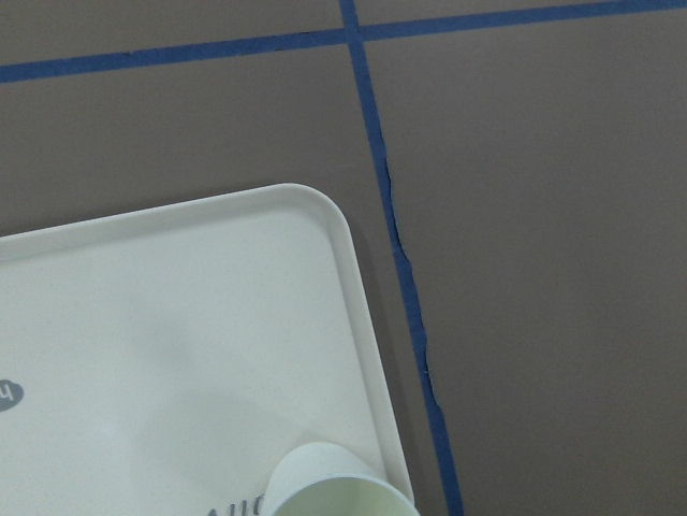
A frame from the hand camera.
In this image, the depth of the spot at pixel (61, 251) is roughly twenty-seven centimetres.
The z-distance from the camera to the spot at pixel (134, 55) is twenty-nine centimetres.
The spot at pixel (45, 220) sits twenty-seven centimetres from the camera.
The depth of the spot at pixel (281, 300) is twenty-nine centimetres.
The distance from the camera to the spot at pixel (476, 44) is thirty-three centimetres.
The 3D distance between the spot at pixel (134, 55) and the spot at pixel (476, 44) comes to twenty-one centimetres.
From where the picture was taken, the spot at pixel (222, 285) is about twenty-nine centimetres away.
The depth of the spot at pixel (446, 138) is thirty-two centimetres.
